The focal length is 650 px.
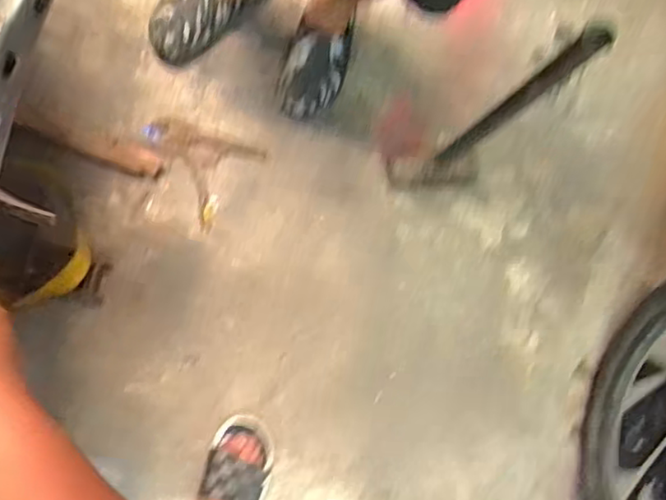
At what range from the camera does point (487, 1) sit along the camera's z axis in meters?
1.234

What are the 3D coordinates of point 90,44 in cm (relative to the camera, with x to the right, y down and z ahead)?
(-42.5, -35.9, 114.4)

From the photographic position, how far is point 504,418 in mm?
1242

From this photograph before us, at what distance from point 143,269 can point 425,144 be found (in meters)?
0.569

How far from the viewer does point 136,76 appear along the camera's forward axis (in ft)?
3.820

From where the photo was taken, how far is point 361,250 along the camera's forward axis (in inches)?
47.69

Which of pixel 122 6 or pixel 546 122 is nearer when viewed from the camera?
pixel 122 6

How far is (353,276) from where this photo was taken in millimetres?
1211

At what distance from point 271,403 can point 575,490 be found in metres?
0.590

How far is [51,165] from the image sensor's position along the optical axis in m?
1.107

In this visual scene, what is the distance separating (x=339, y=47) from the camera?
116.8cm

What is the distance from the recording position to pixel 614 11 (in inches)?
52.95

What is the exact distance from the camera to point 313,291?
1201mm

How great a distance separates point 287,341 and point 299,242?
183 mm

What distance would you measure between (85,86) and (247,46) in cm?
30.0

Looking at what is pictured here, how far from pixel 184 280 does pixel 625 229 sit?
2.777 ft

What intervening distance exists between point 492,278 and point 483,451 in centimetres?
32.8

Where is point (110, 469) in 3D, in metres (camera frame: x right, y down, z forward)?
(-0.382, 0.376, 1.123)

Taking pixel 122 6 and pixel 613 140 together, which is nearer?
pixel 122 6

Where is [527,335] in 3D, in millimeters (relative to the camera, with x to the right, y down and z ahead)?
(373, 165, 1256)
